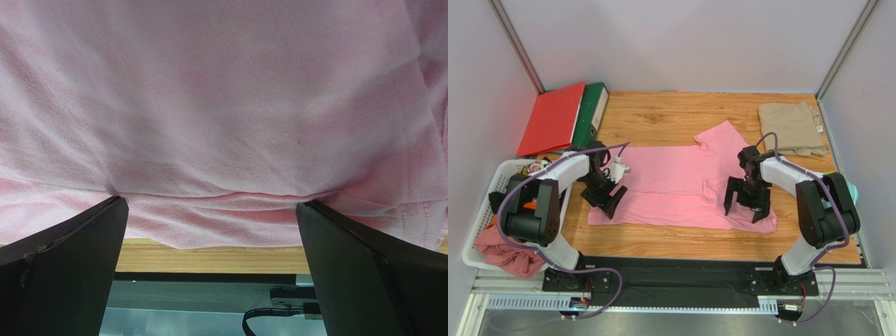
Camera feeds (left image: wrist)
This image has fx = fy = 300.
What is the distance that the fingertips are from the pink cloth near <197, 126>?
5.1cm
